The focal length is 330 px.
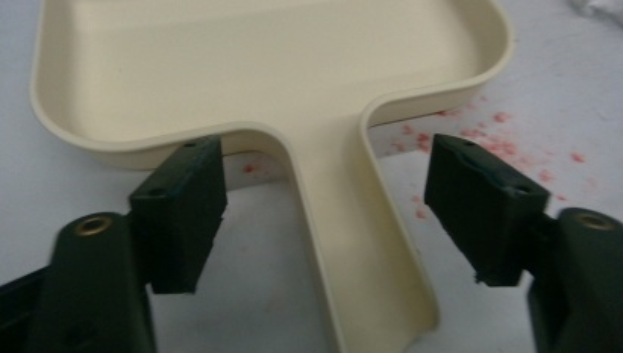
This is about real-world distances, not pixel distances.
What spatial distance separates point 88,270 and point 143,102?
8.0 cm

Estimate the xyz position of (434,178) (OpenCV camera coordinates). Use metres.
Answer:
(0.033, 0.000, 0.088)

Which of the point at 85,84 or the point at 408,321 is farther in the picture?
the point at 85,84

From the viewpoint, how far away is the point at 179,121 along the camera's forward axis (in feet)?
0.38

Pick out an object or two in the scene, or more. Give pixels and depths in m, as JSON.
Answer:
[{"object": "dustpan handle", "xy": [352, 255], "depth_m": 0.097}]

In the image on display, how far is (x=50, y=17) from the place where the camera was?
0.12m

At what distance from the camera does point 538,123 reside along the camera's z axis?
133 millimetres

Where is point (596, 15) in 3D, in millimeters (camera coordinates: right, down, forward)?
(141, -80, 164)

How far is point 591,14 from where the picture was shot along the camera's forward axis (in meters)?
0.16

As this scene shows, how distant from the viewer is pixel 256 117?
0.384 ft

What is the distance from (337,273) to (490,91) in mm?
103

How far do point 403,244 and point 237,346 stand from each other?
0.06 meters

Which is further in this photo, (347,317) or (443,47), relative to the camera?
(443,47)

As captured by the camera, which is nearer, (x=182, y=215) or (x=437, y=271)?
(x=182, y=215)

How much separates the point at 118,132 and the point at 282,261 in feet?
0.23

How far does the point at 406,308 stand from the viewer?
0.300 feet

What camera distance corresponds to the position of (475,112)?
133 mm

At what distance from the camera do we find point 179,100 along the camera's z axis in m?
0.12
